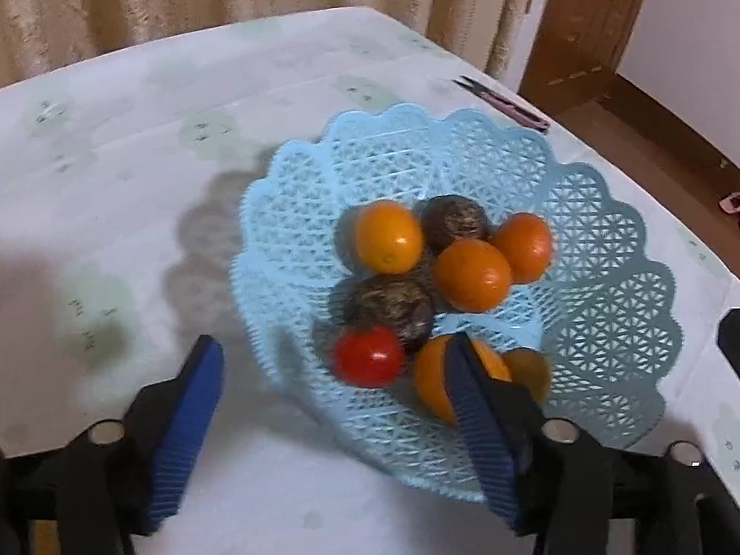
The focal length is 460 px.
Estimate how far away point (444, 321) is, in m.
0.224
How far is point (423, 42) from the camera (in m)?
0.463
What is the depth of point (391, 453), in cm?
14.1
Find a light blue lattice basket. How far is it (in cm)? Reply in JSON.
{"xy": [599, 312], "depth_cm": 21.2}
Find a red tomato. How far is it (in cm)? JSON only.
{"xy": [368, 356], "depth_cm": 18.0}
